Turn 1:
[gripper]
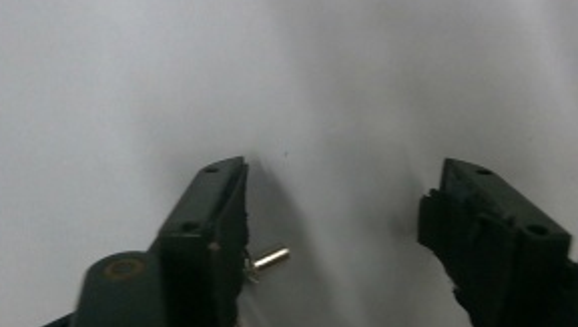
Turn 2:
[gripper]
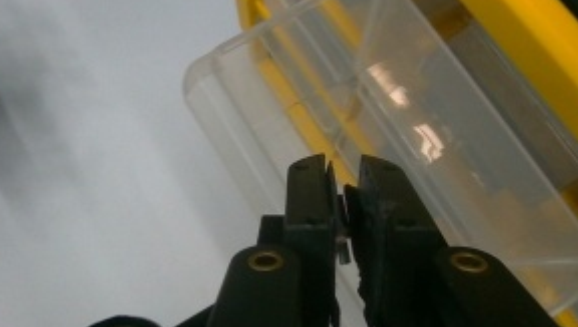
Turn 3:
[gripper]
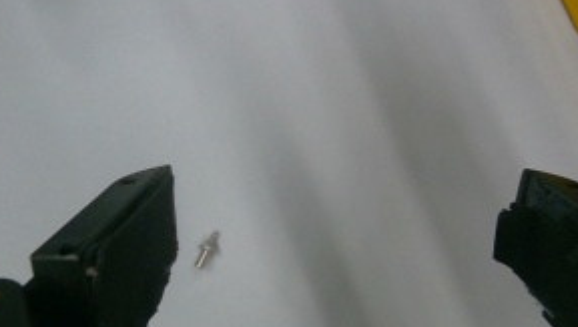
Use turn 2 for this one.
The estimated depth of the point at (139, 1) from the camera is 481 mm.
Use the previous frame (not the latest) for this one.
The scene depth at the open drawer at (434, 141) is 192 mm.
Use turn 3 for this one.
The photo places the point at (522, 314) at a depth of 215 mm.
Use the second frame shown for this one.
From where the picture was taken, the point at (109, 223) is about 418 mm away.
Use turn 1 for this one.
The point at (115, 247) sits 110 mm from the camera.
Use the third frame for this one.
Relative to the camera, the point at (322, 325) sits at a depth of 210 mm.
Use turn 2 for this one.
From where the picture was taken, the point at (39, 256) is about 410 mm away.
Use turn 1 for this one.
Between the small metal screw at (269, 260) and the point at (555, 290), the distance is 66 mm.
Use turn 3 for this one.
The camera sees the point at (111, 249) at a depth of 69 mm.
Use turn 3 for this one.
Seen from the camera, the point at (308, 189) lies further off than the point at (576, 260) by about 147 mm.
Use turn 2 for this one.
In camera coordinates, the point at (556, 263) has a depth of 146 mm.
